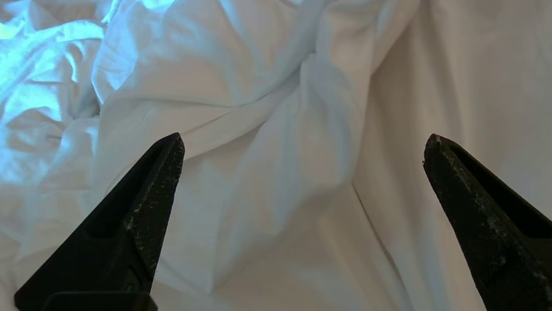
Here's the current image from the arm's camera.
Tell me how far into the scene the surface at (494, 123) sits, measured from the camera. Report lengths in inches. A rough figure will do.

8 inches.

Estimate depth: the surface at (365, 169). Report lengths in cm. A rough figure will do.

22 centimetres.

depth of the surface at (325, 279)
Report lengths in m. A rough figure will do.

0.22 metres.

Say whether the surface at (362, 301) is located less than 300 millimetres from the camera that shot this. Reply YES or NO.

YES.

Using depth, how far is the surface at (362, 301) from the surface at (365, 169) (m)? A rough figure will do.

0.09 metres.

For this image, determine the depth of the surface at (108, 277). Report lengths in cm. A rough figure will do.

7 centimetres.

